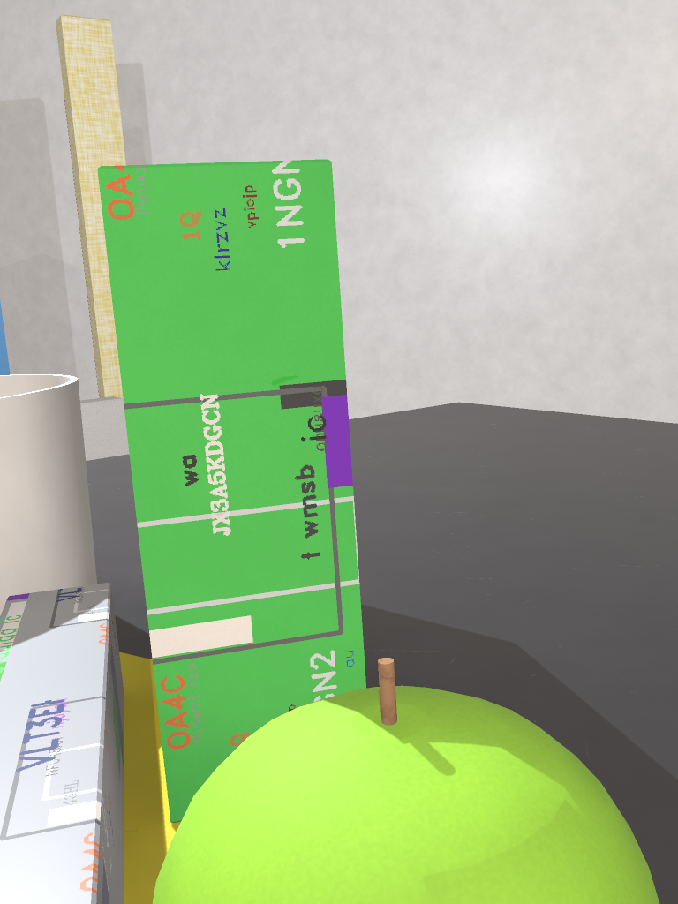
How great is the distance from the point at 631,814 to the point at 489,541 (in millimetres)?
267

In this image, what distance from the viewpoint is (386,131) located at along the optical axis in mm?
2712

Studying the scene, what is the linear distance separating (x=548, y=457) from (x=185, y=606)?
53.9cm

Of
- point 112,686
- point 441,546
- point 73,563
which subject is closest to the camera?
point 112,686

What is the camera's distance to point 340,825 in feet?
0.387

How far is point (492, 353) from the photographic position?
2.743 metres

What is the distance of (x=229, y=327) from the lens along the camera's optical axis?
0.741 feet

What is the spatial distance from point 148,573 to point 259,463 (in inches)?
1.64

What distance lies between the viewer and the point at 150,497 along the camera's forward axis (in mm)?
228

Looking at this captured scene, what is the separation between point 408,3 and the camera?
262.0 cm

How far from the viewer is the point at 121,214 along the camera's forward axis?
0.215m

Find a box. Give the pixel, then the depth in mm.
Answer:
(236, 445), 231 mm

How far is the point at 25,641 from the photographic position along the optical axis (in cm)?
27.1

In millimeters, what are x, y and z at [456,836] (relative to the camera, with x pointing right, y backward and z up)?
(16, -115, -52)

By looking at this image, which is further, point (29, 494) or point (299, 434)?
point (29, 494)

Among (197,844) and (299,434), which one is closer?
(197,844)

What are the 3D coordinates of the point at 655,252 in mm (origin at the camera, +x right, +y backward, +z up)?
(936, -2545, 589)

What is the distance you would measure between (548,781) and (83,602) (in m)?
0.214
